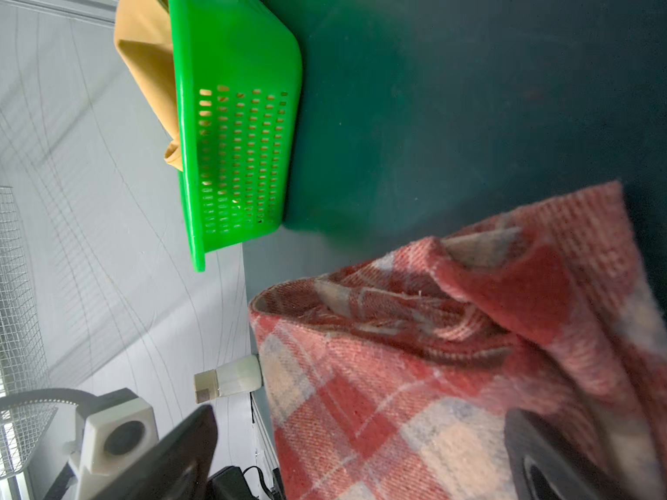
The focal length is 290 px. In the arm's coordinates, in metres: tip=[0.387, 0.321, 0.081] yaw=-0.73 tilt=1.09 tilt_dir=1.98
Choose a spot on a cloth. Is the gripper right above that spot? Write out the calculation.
Cloth: pixel (571, 355)
Where the gripper would land: (425, 394)
Error right in the image ≈ 0.044 m
Error up in the image ≈ 0.029 m
Image right, in the arm's axes = (cos(yaw), sin(yaw)) = (cos(-0.73), sin(-0.73)) = (0.745, -0.667)
Image up, in the arm's axes = (-sin(yaw), cos(yaw)) = (0.667, 0.745)
Move = error right × image right + error up × image up = 0.044 × (0.745, -0.667) + 0.029 × (0.667, 0.745) = (0.052, -0.008) m
Target = tip + move = (0.387, 0.321) + (0.052, -0.008) = (0.439, 0.313) m
Distance to move = √(0.052² + (-0.008)²) = 0.053 m
Lined up (within 0.02 m)? 0.053 ≥ 0.02, so no
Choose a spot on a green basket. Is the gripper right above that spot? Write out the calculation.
Green basket: pixel (236, 49)
Where the gripper would land: (425, 394)
Error right in the image ≈ -0.159 m
Error up in the image ≈ 0.178 m
Image right, in the arm's axes = (cos(yaw), sin(yaw)) = (cos(-0.73), sin(-0.73)) = (0.745, -0.667)
Image up, in the arm's axes = (-sin(yaw), cos(yaw)) = (0.667, 0.745)
Move = error right × image right + error up × image up = -0.159 × (0.745, -0.667) + 0.178 × (0.667, 0.745) = (0.000, 0.239) m
Target = tip + move = (0.387, 0.321) + (0.000, 0.239) = (0.387, 0.560) m
Distance to move = √(0.000² + 0.239²) = 0.239 m
Lined up (within 0.02 m)? 0.239 ≥ 0.02, so no
